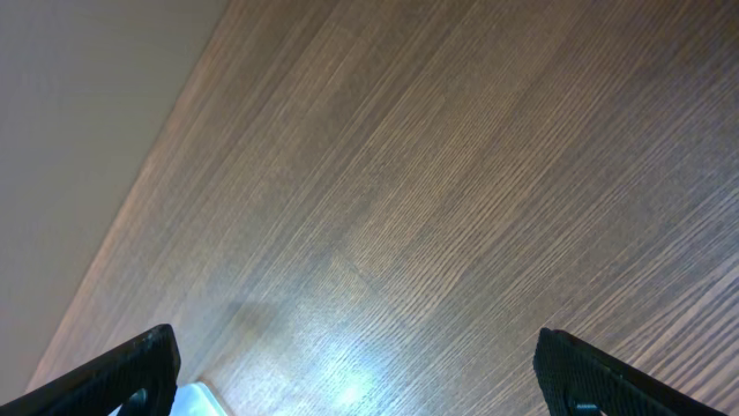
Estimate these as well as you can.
Find how much deeper pixel x=286, y=71 is than pixel x=606, y=17 in this image. ~11.7 cm
Work out how far pixel x=91, y=270 is from the camera's viewpoint. ~50.4 cm
what's the real distance pixel x=606, y=17 to pixel x=91, y=270 ~63.7 cm
What distance separates pixel x=595, y=114 from pixel x=73, y=224? ~57.7 cm
Tell me how far it is between pixel x=605, y=145 and pixel x=286, y=71. ~29.7 cm
What depth would a depth sensor at the camera report for pixel x=248, y=23? ~41.5 cm
What is the distance between the camera and pixel x=73, y=224? ~46.7 cm
What depth does the camera see pixel x=595, y=114 at? ~27.0 cm
